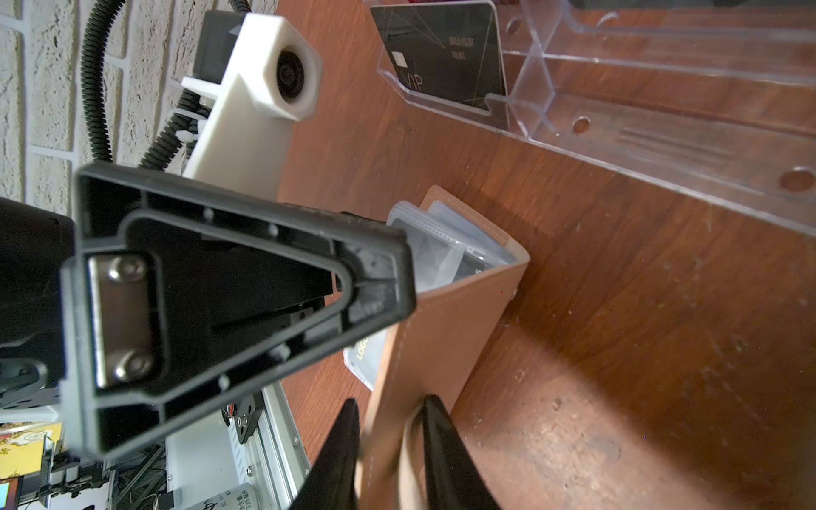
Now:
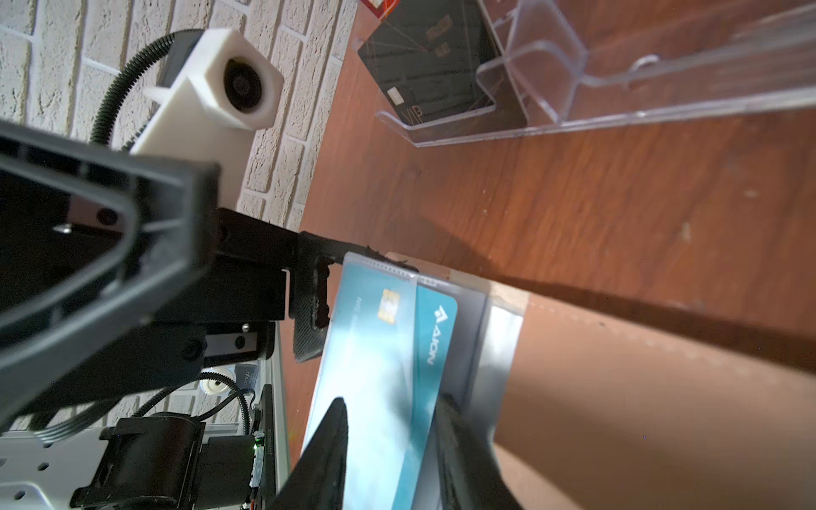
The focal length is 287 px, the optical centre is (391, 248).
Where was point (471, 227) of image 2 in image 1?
[455, 192]
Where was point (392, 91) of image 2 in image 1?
[397, 54]
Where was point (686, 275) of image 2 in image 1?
[572, 248]
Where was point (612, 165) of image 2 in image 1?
[552, 178]
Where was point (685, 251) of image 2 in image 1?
[574, 236]
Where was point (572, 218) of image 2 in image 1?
[525, 204]
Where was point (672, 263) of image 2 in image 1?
[568, 241]
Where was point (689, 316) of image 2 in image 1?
[568, 267]
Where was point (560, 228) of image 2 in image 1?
[517, 209]
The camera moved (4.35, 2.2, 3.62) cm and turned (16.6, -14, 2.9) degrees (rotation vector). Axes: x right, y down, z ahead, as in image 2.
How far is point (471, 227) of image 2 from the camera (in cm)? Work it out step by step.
In image 1: (455, 192)
Lens distortion: small
Without the rotation = (455, 192) rotated by (-16.6, 14, -2.9) degrees = (532, 270)
Disparity in x = 532 - 471 = 61 px
Pixels from centre = 532 - 391 = 141 px
Depth = (focal length * move right - pixels from centre * move ahead) / disparity = (287 * 4.35 - 141 * 3.62) / 61 = (1248.45 - 510.42) / 61 = 738.03 / 61 = 12.1 cm
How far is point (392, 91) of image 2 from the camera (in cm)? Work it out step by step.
In image 1: (397, 54)
Lens distortion: small, but non-square pixels can throw off triangulation
Depth by eye ~ 15.3 cm
